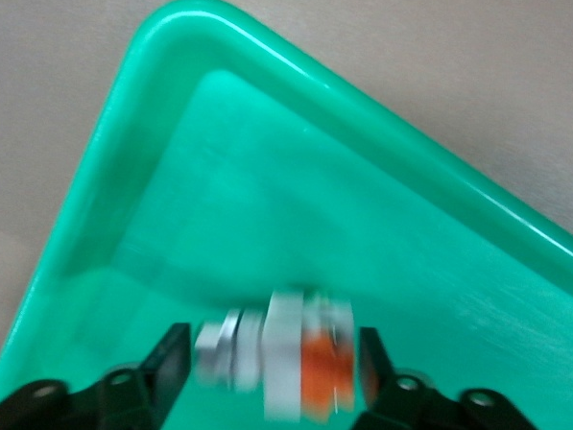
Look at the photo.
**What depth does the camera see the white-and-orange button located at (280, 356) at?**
14.6 cm

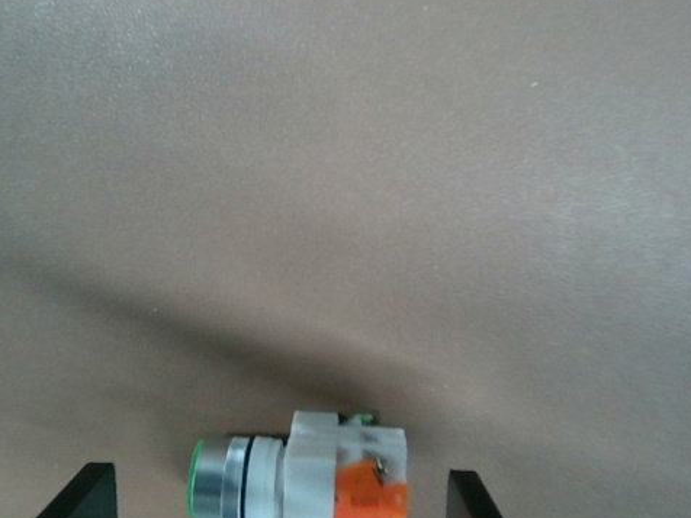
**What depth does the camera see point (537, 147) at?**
16.0 cm

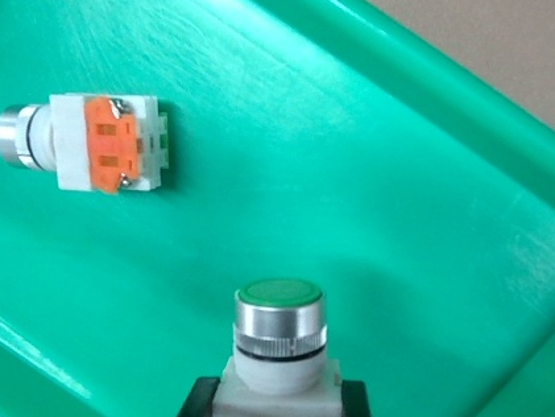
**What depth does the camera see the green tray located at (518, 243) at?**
20.1 cm

